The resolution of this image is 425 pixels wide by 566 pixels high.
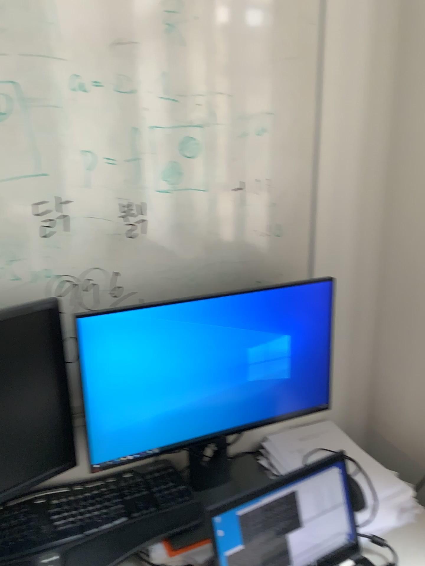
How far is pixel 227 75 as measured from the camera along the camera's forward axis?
1011 mm

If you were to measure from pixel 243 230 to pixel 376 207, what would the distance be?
42cm

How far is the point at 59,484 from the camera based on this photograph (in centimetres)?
107

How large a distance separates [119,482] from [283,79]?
100 cm

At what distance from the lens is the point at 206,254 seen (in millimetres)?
1096

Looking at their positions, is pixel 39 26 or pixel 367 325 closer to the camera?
pixel 39 26

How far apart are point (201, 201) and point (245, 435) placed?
645 millimetres

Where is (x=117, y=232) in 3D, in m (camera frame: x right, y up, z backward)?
(-0.20, 0.09, -1.00)

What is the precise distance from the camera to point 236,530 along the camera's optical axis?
864 mm

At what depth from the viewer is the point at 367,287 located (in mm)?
1353

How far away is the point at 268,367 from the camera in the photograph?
3.42ft

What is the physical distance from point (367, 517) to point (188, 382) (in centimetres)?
51

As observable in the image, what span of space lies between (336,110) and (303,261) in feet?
1.25

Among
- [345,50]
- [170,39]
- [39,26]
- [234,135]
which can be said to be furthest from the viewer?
[345,50]

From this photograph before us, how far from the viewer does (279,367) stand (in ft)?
3.46

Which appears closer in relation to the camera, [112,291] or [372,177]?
[112,291]

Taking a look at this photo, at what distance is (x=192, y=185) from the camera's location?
40.9 inches

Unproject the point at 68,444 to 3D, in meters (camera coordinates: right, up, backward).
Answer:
(-0.30, -0.35, -0.97)

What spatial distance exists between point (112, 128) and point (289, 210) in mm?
465

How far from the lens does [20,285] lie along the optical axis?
0.95 meters

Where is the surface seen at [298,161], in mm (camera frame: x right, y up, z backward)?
(211, 279, -1136)

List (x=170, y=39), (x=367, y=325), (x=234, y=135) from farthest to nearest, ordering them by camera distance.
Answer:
(x=367, y=325), (x=234, y=135), (x=170, y=39)
